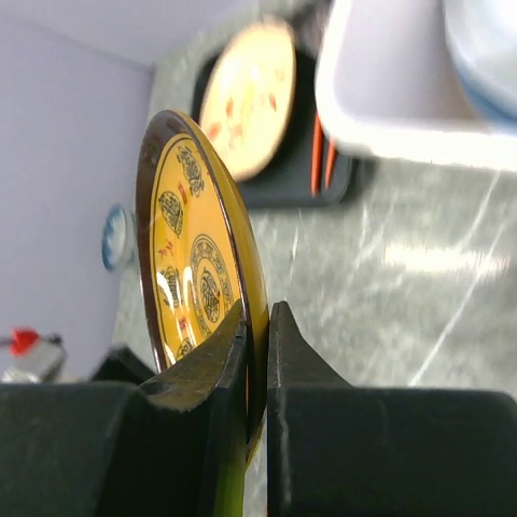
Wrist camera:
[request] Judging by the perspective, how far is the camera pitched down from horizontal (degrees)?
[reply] 37°
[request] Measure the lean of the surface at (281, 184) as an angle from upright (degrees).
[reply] 89°
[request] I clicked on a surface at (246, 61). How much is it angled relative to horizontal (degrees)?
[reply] 20°
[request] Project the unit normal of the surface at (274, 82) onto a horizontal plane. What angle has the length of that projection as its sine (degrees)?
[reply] 7°
